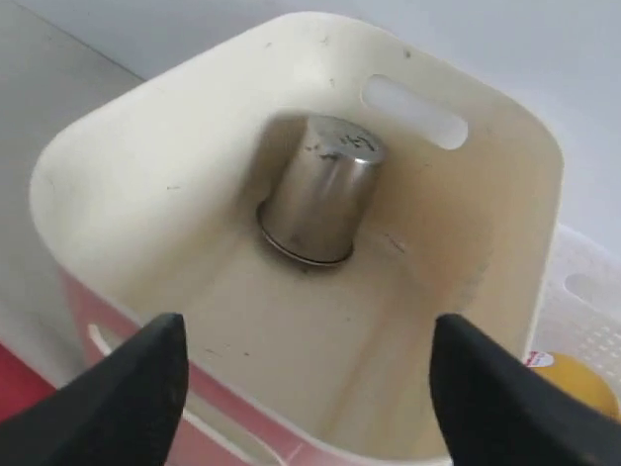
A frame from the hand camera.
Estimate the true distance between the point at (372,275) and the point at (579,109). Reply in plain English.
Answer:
That's roughly 16.8 cm.
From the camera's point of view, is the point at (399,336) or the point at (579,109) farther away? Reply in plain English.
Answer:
The point at (399,336) is the more distant one.
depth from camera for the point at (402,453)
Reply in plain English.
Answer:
The point at (402,453) sits about 27.4 cm away.
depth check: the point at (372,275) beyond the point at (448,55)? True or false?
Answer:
true
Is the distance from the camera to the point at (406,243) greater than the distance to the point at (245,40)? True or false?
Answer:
true
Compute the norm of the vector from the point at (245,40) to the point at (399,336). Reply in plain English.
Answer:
Roughly 20.7 cm.
